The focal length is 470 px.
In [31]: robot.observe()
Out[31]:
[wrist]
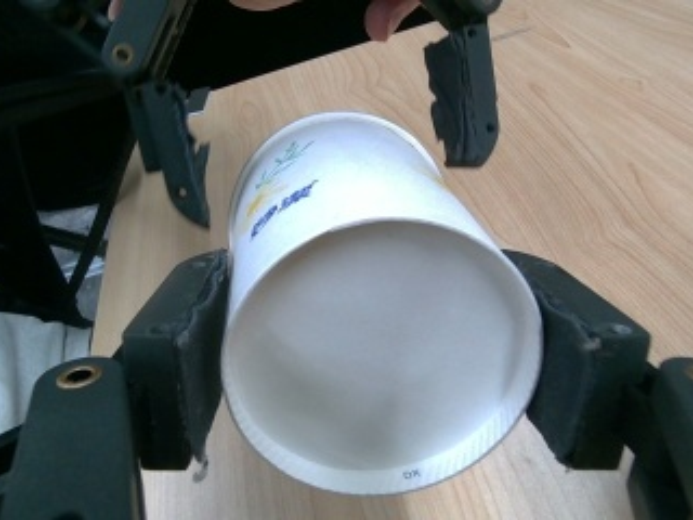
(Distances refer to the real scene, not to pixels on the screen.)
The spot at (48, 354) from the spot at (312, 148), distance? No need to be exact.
309 mm.
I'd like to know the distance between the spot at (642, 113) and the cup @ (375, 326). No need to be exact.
340 mm.
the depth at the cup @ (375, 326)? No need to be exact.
76 mm.
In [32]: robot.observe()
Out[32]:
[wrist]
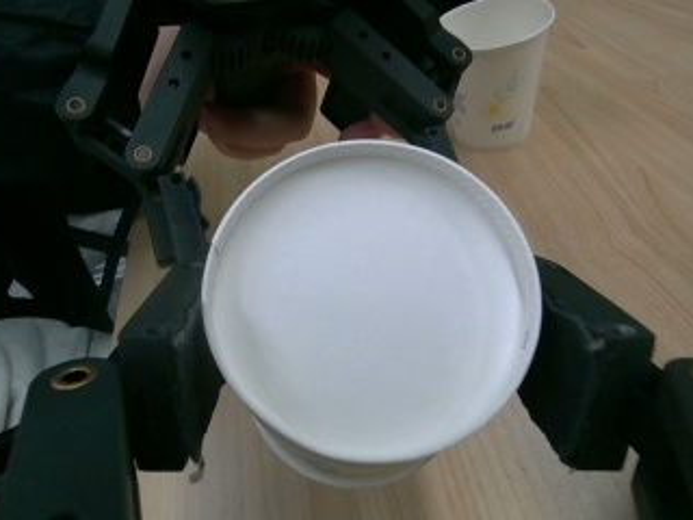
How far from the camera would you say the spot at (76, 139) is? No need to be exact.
129 mm.
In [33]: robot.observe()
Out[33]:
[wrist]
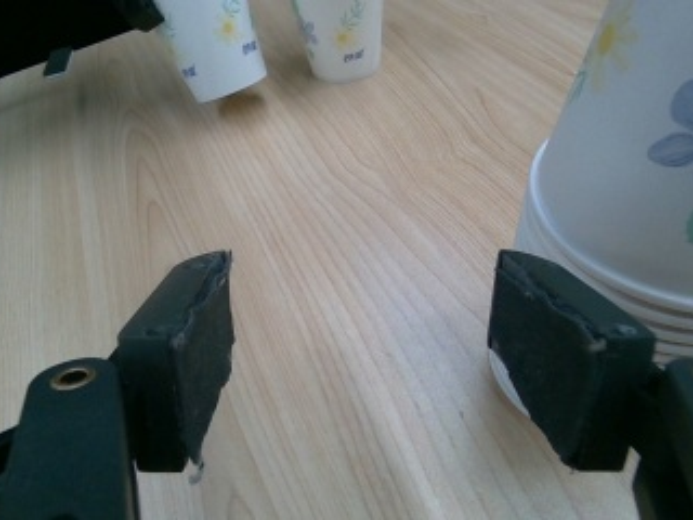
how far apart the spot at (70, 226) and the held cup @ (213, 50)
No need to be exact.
141 mm.
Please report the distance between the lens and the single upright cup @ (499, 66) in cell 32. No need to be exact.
285 mm.
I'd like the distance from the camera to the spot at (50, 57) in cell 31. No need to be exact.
299 mm.
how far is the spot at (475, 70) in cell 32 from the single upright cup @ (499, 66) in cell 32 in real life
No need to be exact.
14 mm.
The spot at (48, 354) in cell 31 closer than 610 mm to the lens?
Yes.
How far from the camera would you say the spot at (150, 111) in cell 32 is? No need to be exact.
128 mm.
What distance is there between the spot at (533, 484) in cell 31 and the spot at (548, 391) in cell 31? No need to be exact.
133 mm.
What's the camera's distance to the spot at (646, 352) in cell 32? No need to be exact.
70 mm.
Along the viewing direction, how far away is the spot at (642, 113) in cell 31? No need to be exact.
329 mm.
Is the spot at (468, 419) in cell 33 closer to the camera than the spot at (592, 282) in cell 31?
Yes.
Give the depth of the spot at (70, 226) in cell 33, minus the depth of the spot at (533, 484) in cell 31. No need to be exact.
97 mm.
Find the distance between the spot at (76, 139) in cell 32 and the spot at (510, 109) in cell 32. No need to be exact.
267 mm.
